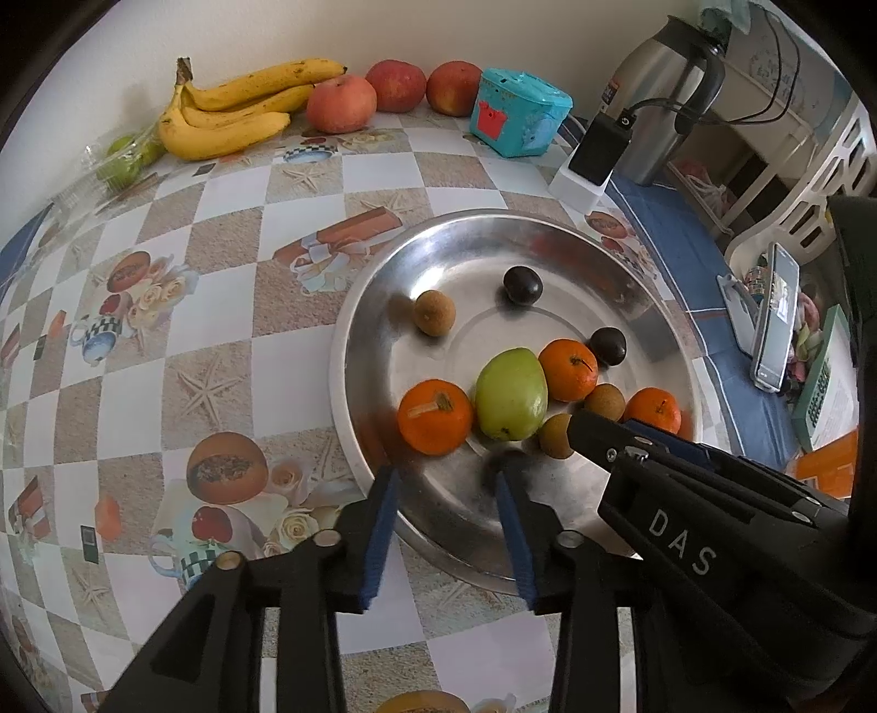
(1) Tell me whether the orange at pixel [433, 417] has to head closer to the camera or farther from the camera to reach the teal box at pixel [519, 112].
Solution: farther
(2) Compared with 23 mm, is the orange at pixel [433, 417] wider? (Y/N)
Solution: Y
(3) On the screen, which way vertically is the teal box at pixel [519, 112] from the dark fruit at pixel [522, 283]? Up or down?
Solution: up
(4) To head to the big silver plate at pixel [461, 256], should the teal box at pixel [519, 112] move down or up in the image?
Solution: down
(5) In the camera's frame, what displacement brings the big silver plate at pixel [461, 256] to where the orange at pixel [433, 417] is? Give left/right, up/down and forward/back. (in mm)
Solution: left 16 mm, down 100 mm, back 60 mm
